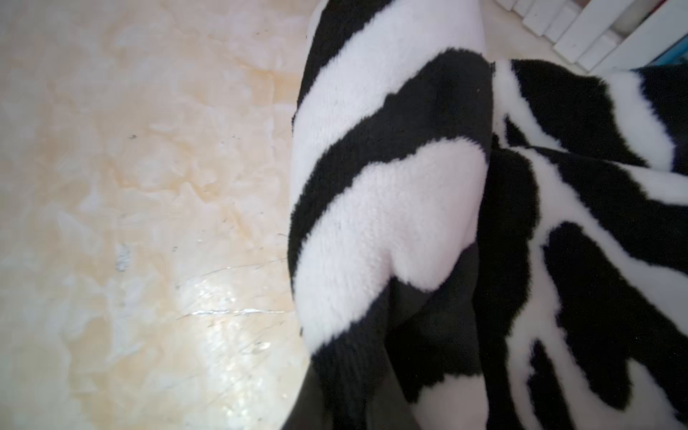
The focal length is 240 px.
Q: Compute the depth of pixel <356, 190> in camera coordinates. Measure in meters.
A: 0.072 m
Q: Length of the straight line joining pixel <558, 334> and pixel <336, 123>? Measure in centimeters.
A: 13.8 cm
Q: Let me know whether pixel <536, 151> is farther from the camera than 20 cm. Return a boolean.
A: false
